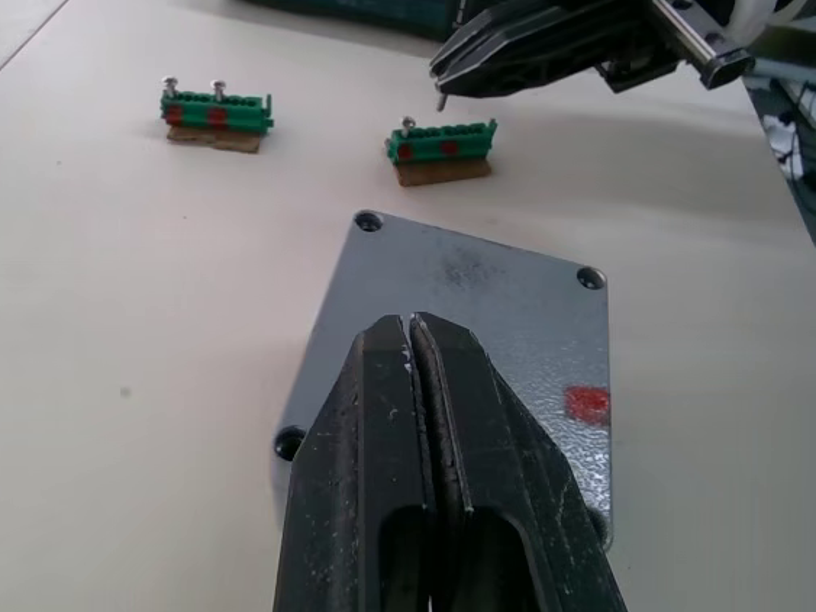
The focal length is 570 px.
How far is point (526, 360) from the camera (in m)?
0.13
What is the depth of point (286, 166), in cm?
25.6
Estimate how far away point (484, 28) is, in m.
0.22
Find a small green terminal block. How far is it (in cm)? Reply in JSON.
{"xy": [463, 142], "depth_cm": 24.3}
